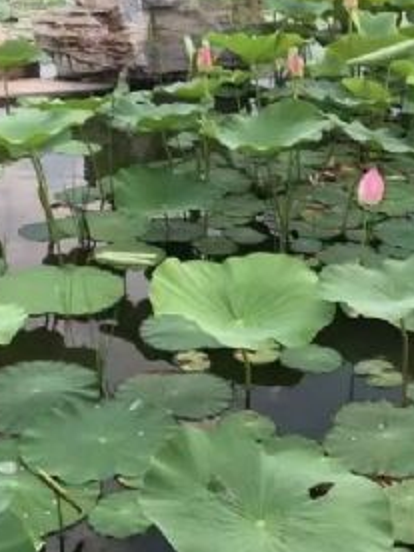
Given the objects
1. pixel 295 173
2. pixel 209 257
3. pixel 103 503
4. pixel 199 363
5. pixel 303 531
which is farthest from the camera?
pixel 295 173

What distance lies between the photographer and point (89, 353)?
268 cm

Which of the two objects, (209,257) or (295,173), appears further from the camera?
(295,173)

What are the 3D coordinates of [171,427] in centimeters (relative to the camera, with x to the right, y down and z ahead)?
(-8, 33, 213)

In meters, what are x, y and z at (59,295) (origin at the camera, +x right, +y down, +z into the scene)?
(-0.40, 0.05, 2.68)

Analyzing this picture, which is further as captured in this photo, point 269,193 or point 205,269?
point 269,193

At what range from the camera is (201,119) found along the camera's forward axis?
3.52 metres

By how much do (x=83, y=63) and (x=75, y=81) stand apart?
0.12 meters

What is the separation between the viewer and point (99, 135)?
4.52 metres

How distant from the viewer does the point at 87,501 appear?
6.62ft

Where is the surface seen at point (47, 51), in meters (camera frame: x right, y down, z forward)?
(-0.89, -1.25, 5.47)

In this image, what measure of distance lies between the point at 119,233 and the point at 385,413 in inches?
52.2

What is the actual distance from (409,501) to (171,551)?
51 cm

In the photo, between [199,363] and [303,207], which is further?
[303,207]

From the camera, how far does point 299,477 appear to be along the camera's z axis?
5.20ft

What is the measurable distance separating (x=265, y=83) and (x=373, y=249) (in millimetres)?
2539

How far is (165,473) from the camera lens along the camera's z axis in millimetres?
1574

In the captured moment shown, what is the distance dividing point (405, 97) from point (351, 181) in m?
0.50

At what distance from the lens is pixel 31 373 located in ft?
7.96

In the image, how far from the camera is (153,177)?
10.5ft

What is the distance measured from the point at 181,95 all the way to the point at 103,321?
121cm

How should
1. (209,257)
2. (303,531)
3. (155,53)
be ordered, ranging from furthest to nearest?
1. (155,53)
2. (209,257)
3. (303,531)

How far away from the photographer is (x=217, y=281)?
2.32 meters
